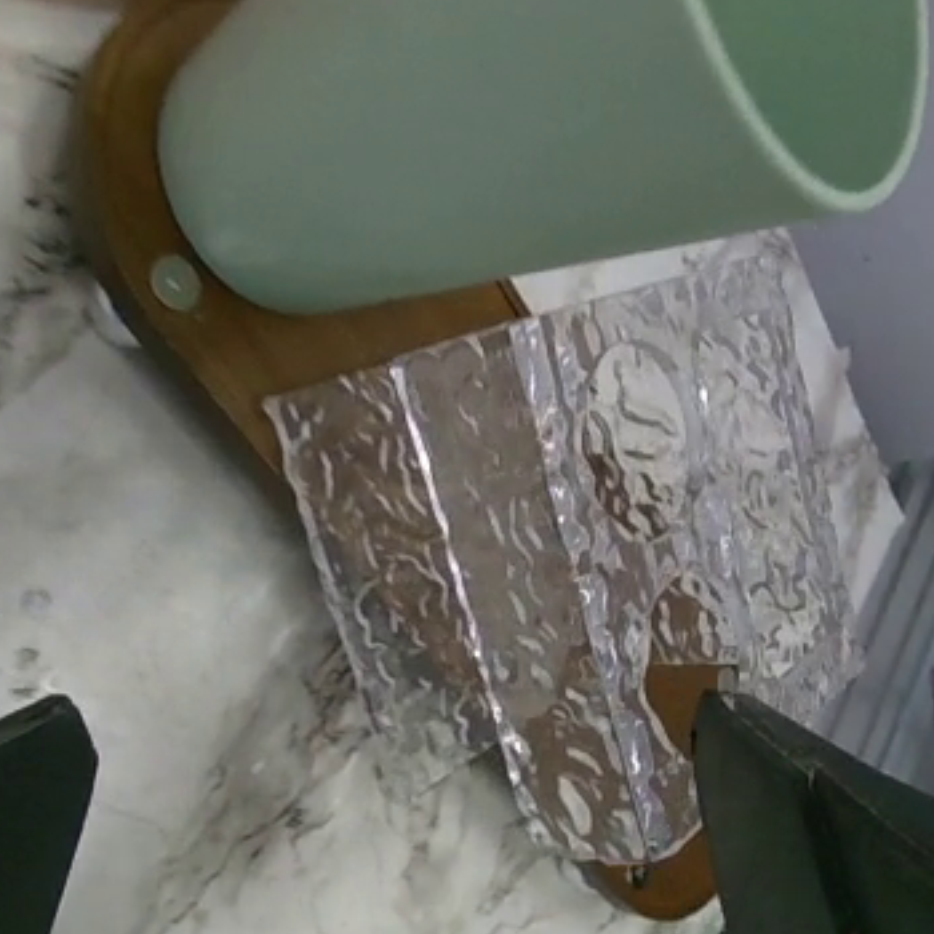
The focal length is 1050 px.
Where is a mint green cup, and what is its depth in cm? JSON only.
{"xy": [425, 110], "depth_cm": 15.5}
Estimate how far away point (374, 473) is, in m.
0.208
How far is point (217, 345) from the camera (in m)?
0.224
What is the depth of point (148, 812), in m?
0.237
